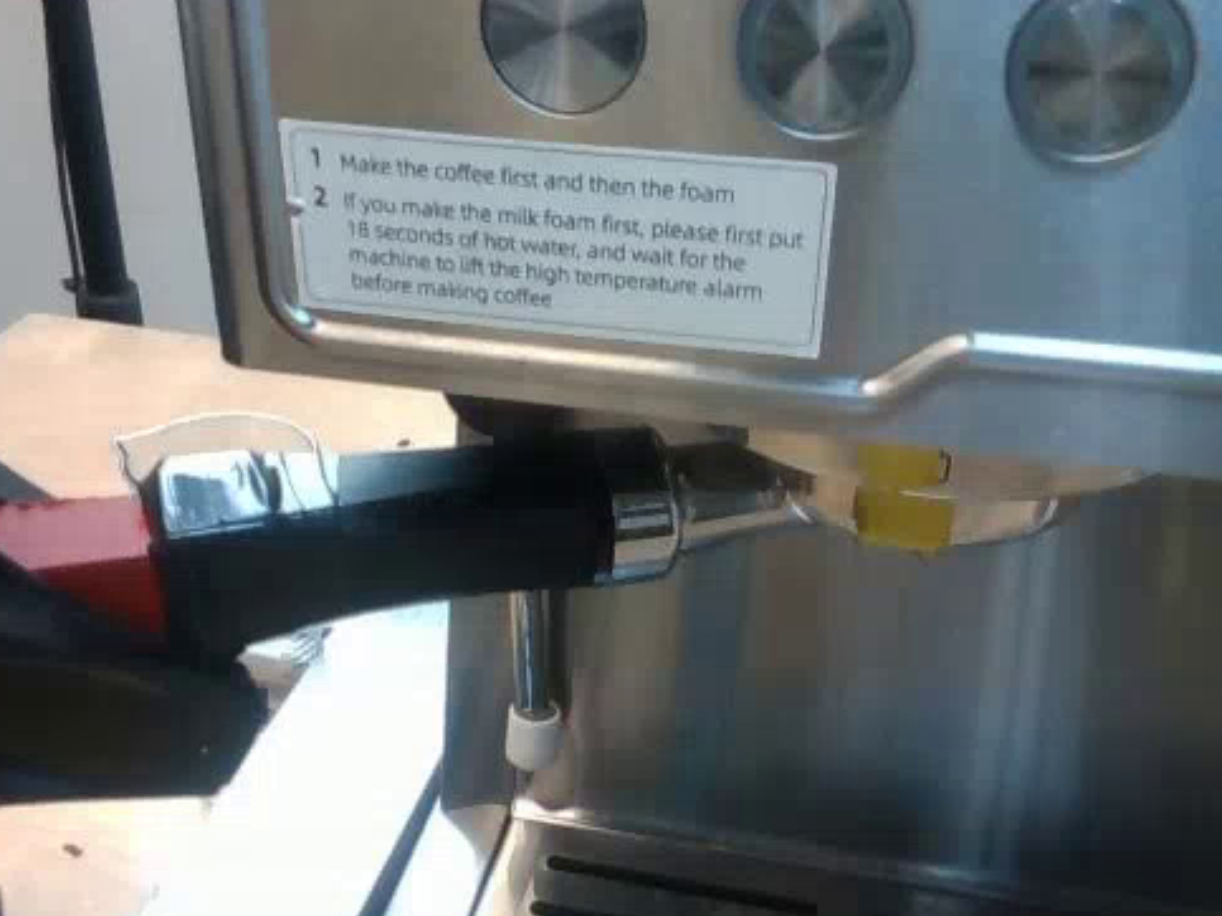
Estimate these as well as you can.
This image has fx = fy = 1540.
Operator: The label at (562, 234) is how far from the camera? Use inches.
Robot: about 7.6 in
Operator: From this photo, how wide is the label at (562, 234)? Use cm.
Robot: about 2.4 cm
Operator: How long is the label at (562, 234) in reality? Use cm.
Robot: about 6.9 cm
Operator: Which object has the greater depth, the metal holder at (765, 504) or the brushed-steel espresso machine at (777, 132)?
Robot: the metal holder
